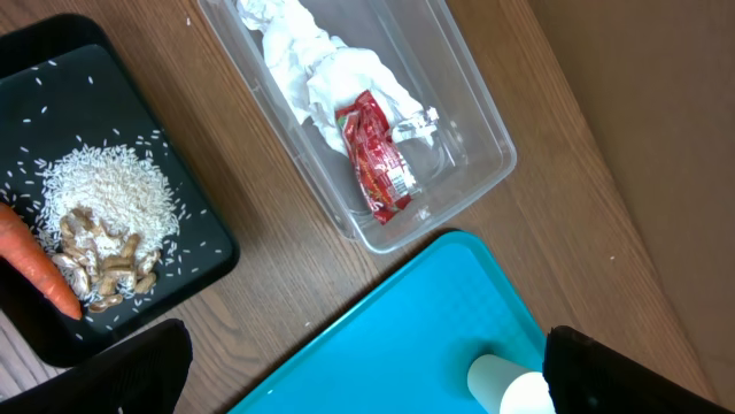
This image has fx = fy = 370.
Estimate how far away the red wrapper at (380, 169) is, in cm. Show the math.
True size ≈ 12.3 cm
Endpoints: (351, 106), (399, 210)
Size in the image = √((399 − 351)² + (210 − 106)²) = 115 px
Depth = focal length × true size ÷ size in the image = 370 × 12.3 ÷ 115 = 39.6 cm
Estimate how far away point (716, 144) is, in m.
0.41
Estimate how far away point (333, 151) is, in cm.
42.3
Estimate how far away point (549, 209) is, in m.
0.52
